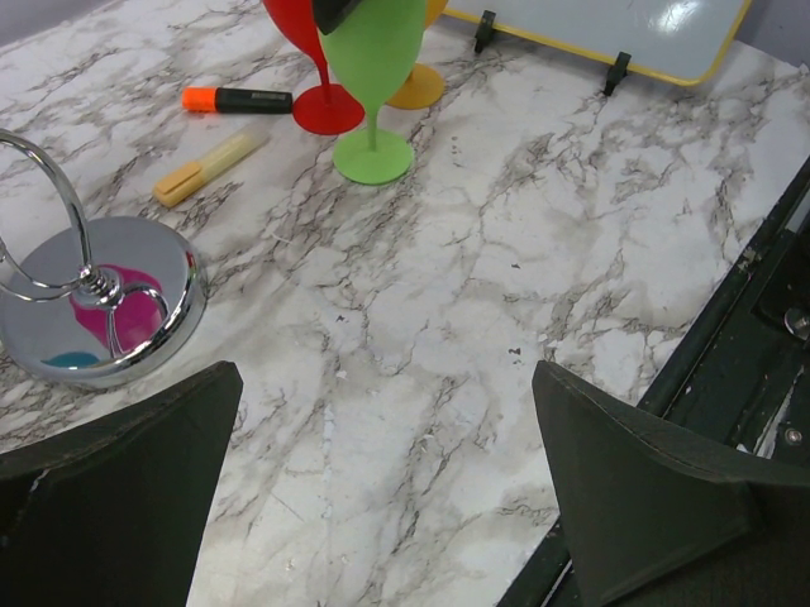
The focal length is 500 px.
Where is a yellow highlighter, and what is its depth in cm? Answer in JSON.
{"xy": [186, 180], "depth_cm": 43.3}
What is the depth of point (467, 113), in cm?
50.9
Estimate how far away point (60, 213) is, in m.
0.43
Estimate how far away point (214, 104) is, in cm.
48.5
